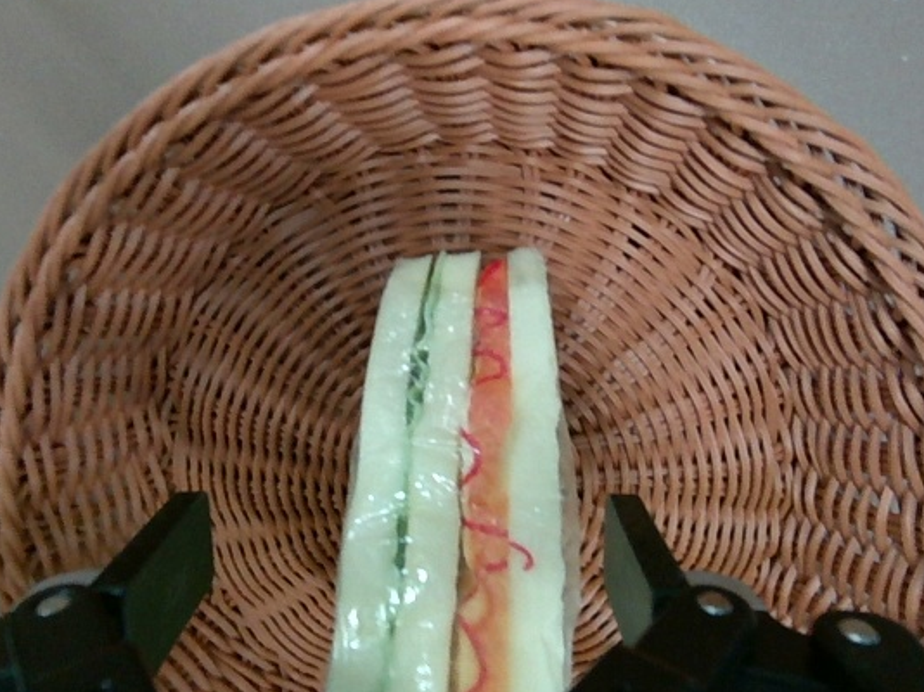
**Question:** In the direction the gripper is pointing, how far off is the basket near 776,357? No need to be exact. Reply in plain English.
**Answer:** The axial distance from the jaws to the basket near 776,357 is 2in.

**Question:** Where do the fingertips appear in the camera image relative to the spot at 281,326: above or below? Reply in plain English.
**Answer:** The fingertips appear below the spot at 281,326 in the camera image.

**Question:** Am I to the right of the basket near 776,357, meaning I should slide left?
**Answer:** no

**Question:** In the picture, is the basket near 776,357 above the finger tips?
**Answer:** Yes.

